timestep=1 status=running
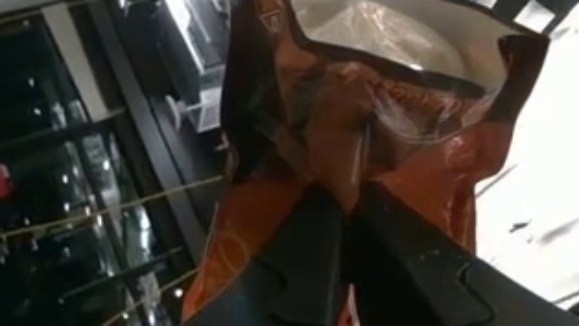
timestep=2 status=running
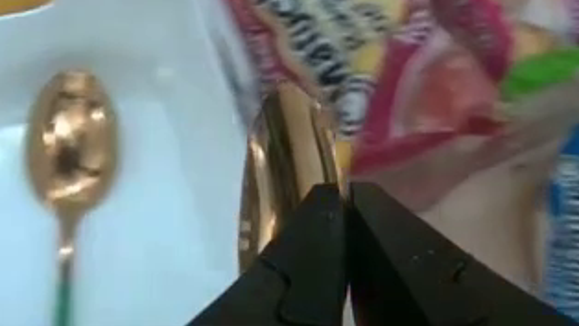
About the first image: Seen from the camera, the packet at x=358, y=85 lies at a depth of 0.09 metres.
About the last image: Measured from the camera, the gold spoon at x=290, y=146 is 0.11 metres away.
